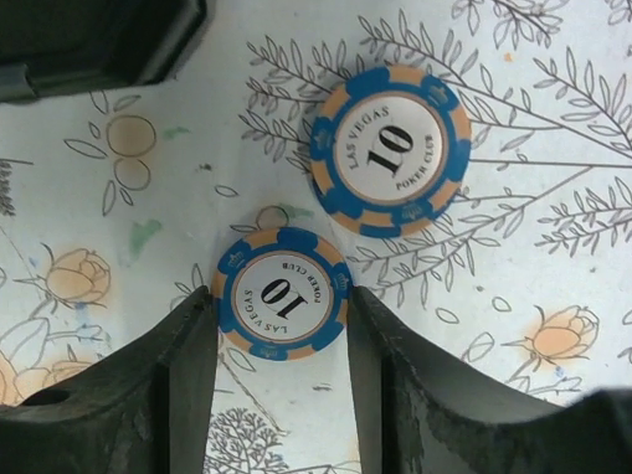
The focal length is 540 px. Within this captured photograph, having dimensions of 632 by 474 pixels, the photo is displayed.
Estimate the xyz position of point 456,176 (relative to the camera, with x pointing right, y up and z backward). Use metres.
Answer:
(0.035, 0.015, -0.137)

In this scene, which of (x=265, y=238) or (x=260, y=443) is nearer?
(x=265, y=238)

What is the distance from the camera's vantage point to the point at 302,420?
6.54 inches

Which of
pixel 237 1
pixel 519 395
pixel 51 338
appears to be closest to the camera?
pixel 519 395

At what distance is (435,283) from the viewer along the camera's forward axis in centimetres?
15.3

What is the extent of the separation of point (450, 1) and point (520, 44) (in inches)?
0.81

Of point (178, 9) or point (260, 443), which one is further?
point (260, 443)

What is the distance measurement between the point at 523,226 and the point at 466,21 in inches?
2.20

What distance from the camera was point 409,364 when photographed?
9.1 cm

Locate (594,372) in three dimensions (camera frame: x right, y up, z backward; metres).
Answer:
(0.083, -0.041, -0.164)

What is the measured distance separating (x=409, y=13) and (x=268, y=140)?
0.046 m

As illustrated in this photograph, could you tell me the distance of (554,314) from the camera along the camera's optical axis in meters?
0.158

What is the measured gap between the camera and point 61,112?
0.134 meters

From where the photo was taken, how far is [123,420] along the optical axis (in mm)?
63

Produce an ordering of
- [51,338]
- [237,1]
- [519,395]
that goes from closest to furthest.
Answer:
[519,395] → [237,1] → [51,338]

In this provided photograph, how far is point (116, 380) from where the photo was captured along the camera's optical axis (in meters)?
0.082

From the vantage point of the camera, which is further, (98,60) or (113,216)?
(113,216)

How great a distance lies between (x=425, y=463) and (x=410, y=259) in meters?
0.090

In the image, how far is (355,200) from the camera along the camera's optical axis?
13.8cm

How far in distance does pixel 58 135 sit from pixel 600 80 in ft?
0.455

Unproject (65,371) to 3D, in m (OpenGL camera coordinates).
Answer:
(-0.076, -0.041, -0.158)

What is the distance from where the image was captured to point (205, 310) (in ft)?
0.406

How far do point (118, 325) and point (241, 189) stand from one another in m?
0.055
